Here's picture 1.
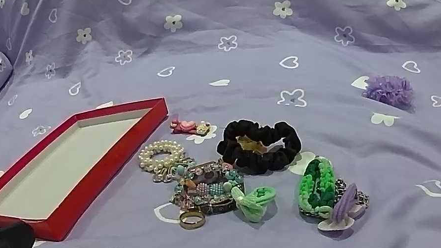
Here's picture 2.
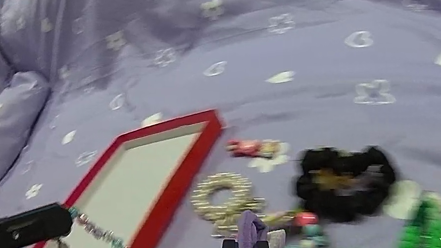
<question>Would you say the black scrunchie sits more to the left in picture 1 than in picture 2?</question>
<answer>Yes</answer>
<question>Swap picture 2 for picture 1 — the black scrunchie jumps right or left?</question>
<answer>Left</answer>
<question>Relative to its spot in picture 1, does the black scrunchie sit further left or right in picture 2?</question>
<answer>Right</answer>
